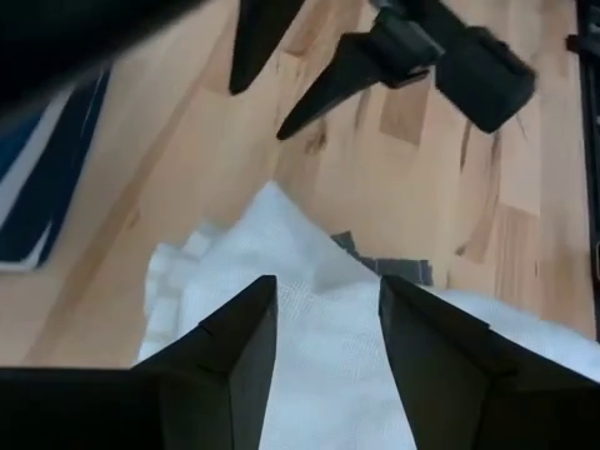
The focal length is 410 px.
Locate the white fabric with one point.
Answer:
[343,326]

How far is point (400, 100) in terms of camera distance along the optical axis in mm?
451

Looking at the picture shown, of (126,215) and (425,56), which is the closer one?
(425,56)

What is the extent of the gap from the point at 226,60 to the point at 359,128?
0.15 metres

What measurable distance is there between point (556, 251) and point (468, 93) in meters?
0.30

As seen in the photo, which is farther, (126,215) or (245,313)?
(126,215)

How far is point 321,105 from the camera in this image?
0.22 metres

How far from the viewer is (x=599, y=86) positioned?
2.242 ft

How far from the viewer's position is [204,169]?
0.36 m

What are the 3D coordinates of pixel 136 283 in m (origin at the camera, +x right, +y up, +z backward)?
(-0.124, -0.044, -0.300)

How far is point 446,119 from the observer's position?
1.486 ft

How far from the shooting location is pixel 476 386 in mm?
62

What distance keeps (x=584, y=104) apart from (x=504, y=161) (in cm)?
17.5

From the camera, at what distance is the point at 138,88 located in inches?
15.00

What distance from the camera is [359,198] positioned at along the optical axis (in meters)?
0.38

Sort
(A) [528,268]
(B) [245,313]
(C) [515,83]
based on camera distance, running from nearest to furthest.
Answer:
(B) [245,313] → (C) [515,83] → (A) [528,268]

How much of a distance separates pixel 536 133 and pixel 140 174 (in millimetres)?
435

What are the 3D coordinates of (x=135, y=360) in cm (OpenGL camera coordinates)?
(-11.5, -9.5, -27.6)
